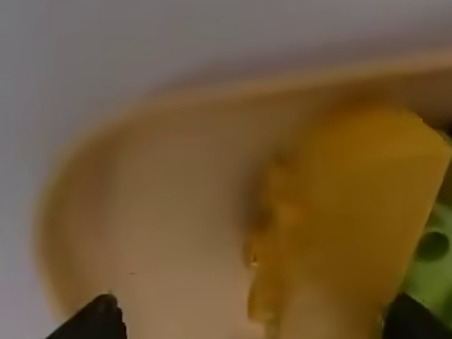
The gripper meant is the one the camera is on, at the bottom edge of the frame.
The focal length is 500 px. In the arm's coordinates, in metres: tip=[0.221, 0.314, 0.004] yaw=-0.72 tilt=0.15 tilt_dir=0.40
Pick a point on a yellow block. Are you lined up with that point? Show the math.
Yellow block: at (348, 240)
Going straight down, the gripper lands at: (248, 279)
Offset right in the image ≈ 0.017 m
Offset up in the image ≈ 0.017 m
Image right, in the arm's axes = (cos(yaw), sin(yaw)) = (cos(-0.72), sin(-0.72)) = (0.752, -0.659)
Image up, in the arm's axes = (-sin(yaw), cos(yaw)) = (0.659, 0.752)
Move = offset right × image right + offset up × image up = 0.017 × (0.752, -0.659) + 0.017 × (0.659, 0.752) = (0.024, 0.002) m
New position = tip + move = (0.221, 0.314) + (0.024, 0.002) = (0.245, 0.316) m
Distance to move = √(0.024² + 0.002²) = 0.024 m
Lined up (within 0.02 m)? 0.024 ≥ 0.02, so no
